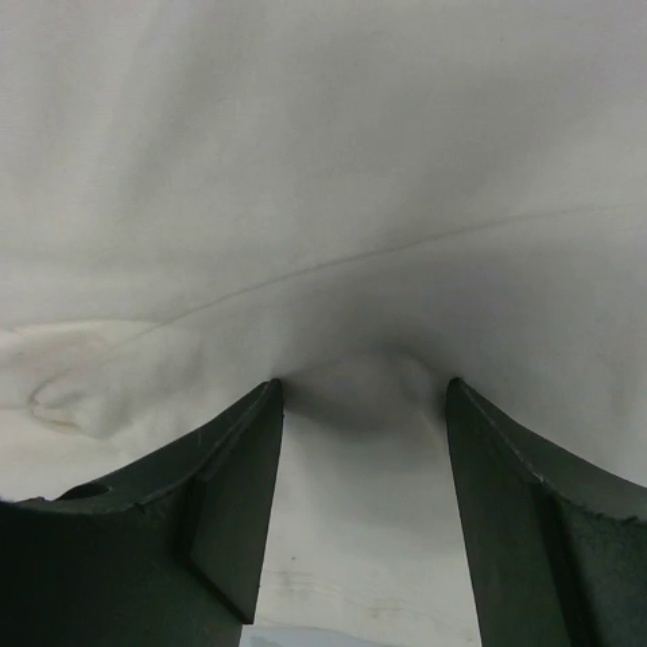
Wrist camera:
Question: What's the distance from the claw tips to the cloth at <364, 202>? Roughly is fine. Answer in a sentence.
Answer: The straight-line distance between the gripper tips and the cloth at <364, 202> is 2 inches.

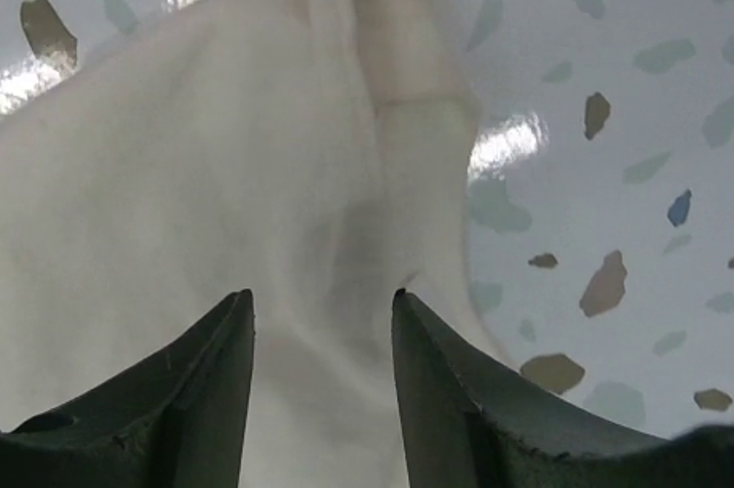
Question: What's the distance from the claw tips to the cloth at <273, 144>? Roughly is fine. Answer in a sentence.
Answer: The straight-line distance between the gripper tips and the cloth at <273, 144> is 2 inches.

